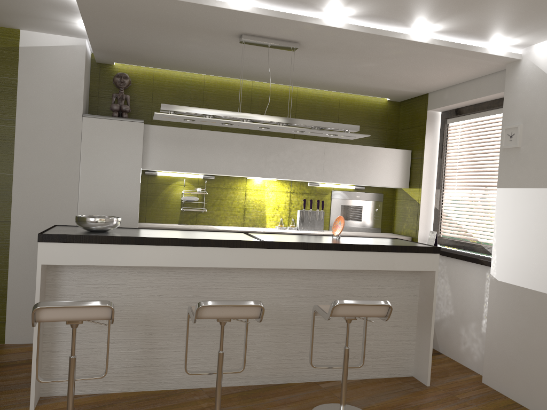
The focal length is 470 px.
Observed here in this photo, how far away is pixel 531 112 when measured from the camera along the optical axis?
11.9 ft

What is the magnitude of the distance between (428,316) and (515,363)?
0.72 m

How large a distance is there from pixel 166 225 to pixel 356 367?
2.38 metres

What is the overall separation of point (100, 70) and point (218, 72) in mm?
1173

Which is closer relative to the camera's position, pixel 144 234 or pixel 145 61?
pixel 144 234

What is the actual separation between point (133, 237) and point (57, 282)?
24.6 inches

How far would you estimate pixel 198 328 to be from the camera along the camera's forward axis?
3.50 metres

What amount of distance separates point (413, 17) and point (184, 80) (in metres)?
2.55

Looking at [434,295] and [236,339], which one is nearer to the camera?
[236,339]

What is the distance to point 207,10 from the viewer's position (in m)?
3.15

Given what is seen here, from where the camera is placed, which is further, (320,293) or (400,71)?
(400,71)

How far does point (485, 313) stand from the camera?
415 centimetres

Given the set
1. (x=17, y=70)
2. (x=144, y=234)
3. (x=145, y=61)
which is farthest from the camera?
(x=145, y=61)

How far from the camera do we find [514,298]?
12.2 feet

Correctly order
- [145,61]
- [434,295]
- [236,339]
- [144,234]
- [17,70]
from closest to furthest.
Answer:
[144,234]
[236,339]
[434,295]
[17,70]
[145,61]

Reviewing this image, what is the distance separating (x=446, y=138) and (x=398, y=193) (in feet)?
2.83

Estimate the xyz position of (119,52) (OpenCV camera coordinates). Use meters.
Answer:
(-1.40, -1.39, 4.29)

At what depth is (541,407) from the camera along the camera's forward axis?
11.2ft

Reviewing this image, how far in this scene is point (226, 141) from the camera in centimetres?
478

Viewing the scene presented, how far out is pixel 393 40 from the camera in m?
3.50

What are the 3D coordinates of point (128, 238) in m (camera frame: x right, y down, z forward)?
(-0.96, 0.22, 3.13)

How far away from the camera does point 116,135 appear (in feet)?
14.3

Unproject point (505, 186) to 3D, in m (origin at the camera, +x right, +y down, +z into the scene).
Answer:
(1.89, -0.15, 3.86)
